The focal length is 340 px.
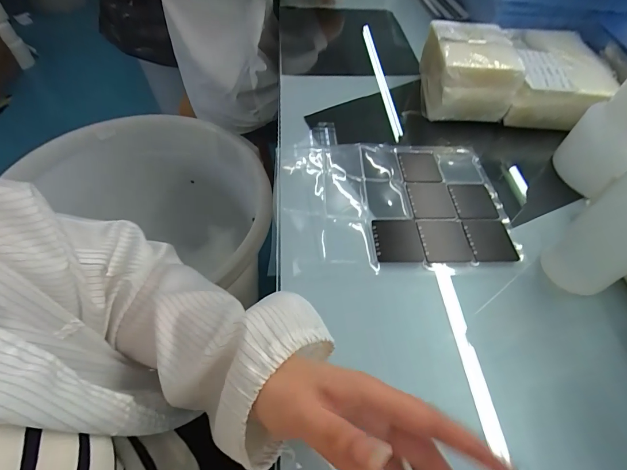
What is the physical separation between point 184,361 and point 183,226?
2.363 ft

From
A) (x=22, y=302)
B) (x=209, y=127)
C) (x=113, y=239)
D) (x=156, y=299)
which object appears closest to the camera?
(x=22, y=302)

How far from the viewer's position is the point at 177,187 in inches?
33.75

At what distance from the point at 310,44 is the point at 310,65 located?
0.053 m

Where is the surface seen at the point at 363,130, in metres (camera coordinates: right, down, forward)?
(0.097, -0.202, 0.661)

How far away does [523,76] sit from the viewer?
451mm

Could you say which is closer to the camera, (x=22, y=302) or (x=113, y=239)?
(x=22, y=302)

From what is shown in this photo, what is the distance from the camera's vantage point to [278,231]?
361 millimetres

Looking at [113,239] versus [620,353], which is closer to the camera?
[113,239]

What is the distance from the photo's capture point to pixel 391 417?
7.80 inches

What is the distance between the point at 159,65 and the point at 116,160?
1.836 feet

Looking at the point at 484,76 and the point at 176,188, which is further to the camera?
the point at 176,188

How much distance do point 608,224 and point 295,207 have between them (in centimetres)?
29.1

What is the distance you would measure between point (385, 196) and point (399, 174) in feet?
0.155

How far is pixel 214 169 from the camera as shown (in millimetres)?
819

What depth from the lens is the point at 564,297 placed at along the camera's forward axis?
1.241ft

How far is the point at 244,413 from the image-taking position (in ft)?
0.662

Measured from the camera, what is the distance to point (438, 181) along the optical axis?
1.403 ft

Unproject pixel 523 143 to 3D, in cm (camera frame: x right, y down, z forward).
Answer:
(30.3, -13.2, 49.4)

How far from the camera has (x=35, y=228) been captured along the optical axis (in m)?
0.223

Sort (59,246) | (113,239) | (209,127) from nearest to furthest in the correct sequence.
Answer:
(59,246)
(113,239)
(209,127)

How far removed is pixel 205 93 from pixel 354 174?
580 mm

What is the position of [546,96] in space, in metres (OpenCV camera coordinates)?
(0.316, -0.189, 0.464)
